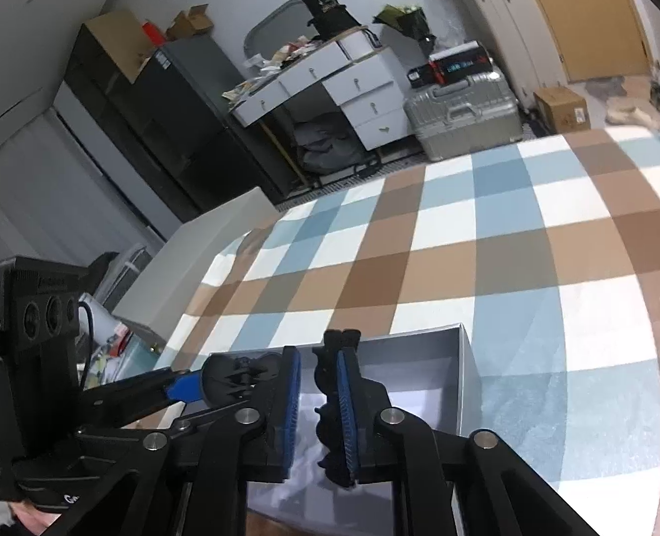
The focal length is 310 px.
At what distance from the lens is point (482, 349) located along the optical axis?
0.567 ft

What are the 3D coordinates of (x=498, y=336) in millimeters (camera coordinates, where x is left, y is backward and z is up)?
(-109, -172, -43)

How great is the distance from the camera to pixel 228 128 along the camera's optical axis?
1.736 metres

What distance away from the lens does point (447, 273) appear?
0.236 metres

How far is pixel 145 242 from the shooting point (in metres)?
2.950

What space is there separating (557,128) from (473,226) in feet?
3.612

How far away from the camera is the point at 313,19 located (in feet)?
3.859

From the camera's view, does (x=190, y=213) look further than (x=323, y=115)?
Yes

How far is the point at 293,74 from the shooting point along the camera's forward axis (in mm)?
1362

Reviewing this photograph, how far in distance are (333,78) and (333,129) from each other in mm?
457

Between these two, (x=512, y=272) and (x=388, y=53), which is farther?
(x=388, y=53)

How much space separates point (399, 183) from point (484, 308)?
24.5 centimetres

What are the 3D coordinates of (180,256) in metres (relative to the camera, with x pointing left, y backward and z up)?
(0.309, -0.581, 0.026)

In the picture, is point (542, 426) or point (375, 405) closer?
point (375, 405)

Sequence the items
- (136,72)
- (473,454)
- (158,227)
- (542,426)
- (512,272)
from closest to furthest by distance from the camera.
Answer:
(473,454)
(542,426)
(512,272)
(136,72)
(158,227)

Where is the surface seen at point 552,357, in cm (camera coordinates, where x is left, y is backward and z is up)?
(-13.1, -13.9, -5.1)

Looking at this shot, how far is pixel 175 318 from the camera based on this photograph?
451 millimetres

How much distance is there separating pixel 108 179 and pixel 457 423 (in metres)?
3.524

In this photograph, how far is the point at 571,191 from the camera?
0.209 m

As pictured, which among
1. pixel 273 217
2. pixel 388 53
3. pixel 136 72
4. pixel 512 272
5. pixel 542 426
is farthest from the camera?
pixel 136 72

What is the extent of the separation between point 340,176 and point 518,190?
1652mm

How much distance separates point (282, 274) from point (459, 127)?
43.47 inches

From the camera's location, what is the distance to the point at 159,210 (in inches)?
106.25
